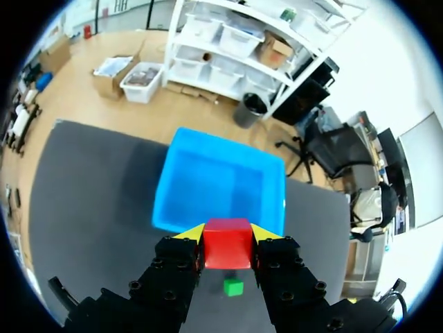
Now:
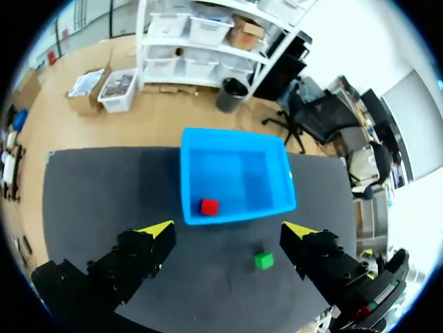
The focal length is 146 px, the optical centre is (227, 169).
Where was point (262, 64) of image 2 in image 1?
[286, 86]
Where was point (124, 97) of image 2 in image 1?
[146, 89]
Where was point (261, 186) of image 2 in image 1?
[250, 206]
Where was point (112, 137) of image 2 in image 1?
[125, 125]
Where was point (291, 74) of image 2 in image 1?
[313, 101]
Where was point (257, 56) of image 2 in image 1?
[283, 76]
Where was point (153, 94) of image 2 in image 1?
[174, 93]
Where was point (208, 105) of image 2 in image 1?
[225, 116]
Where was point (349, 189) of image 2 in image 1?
[347, 228]
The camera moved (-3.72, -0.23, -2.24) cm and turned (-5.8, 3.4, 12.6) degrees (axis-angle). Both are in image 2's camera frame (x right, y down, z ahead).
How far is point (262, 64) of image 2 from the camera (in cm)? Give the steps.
Match in image 1: (286, 86)
Lens distortion: too large to triangulate
Depth ≈ 116.0 cm
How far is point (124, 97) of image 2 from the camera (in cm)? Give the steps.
Match in image 1: (146, 89)
Lens distortion: too large to triangulate
Depth ≈ 83.9 cm
